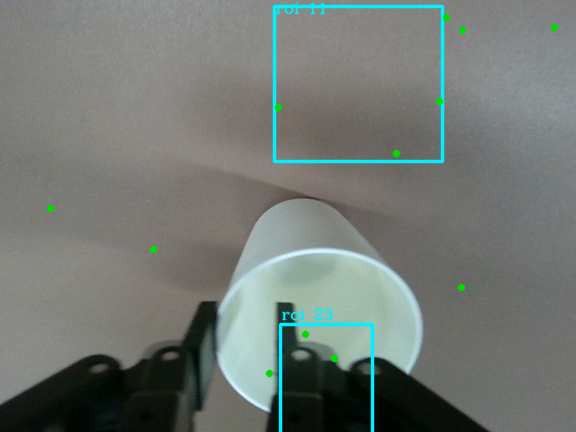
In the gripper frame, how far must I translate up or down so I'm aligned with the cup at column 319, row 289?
Up 0.3 cm.
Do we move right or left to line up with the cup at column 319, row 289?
Right.
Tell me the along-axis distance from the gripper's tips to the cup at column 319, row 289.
5.3 cm.
